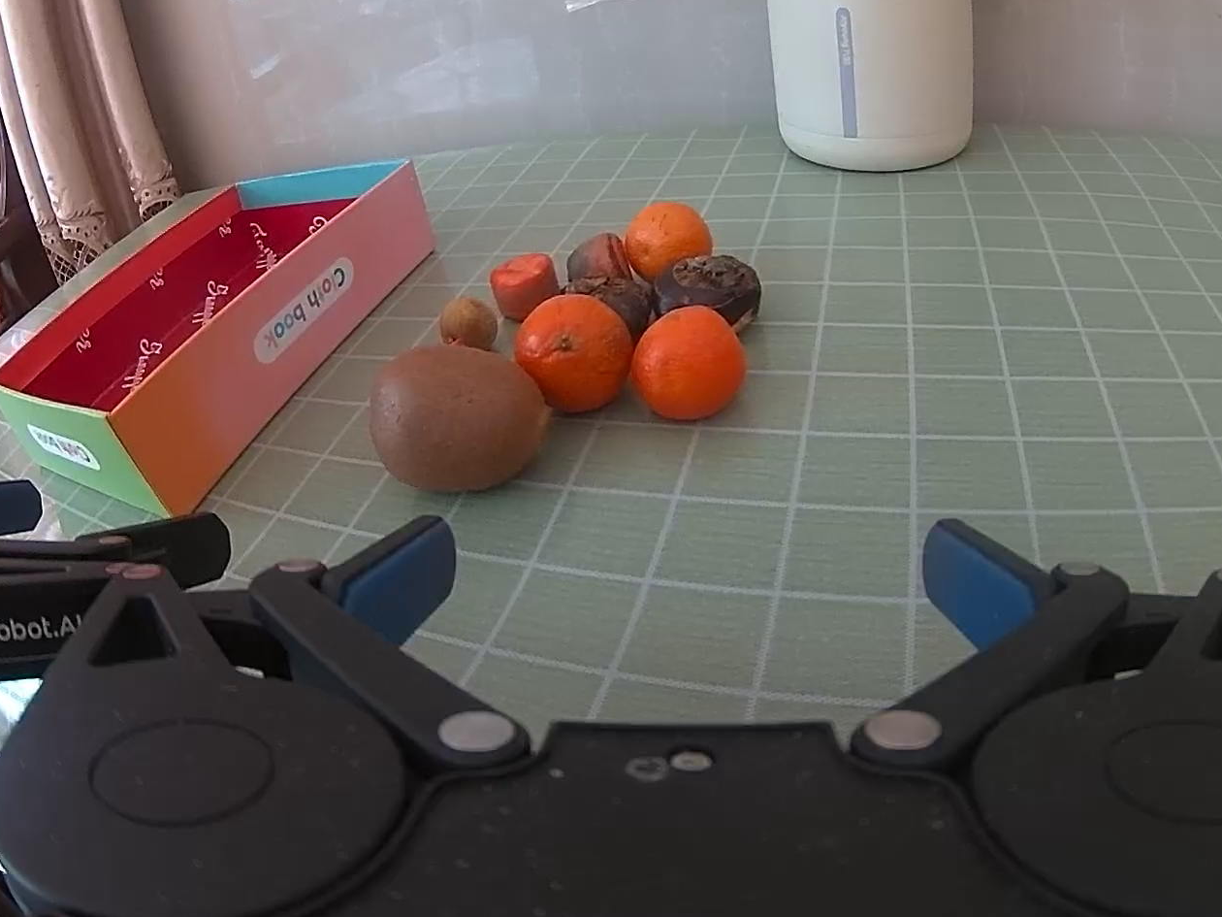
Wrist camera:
Moving the oranges only sideways to close the gap with the kiwi, does it go right or left?
left
Wedging a spacer between the kiwi and the oranges, should it be placed just left or right of the kiwi in the image?
right
